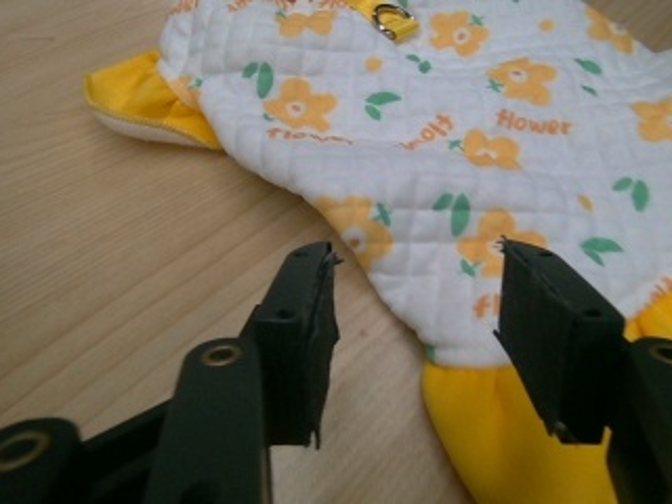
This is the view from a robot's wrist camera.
Relative to the camera, the spot at pixel column 309, row 164 sits at a depth of 6.1in.
Relative to the camera, the spot at pixel column 502, row 175 sits at a depth of 6.2in.
Relative to the camera, the spot at pixel column 580, row 103 sits at a depth of 7.1in.
Relative to the camera, the spot at pixel column 324, row 389 sits at a depth of 3.5in.
Relative to the camera, the spot at pixel column 194, row 183 sits at a depth of 7.4in.
Relative to the camera, the spot at pixel column 526, row 80 sits at a depth of 7.3in.
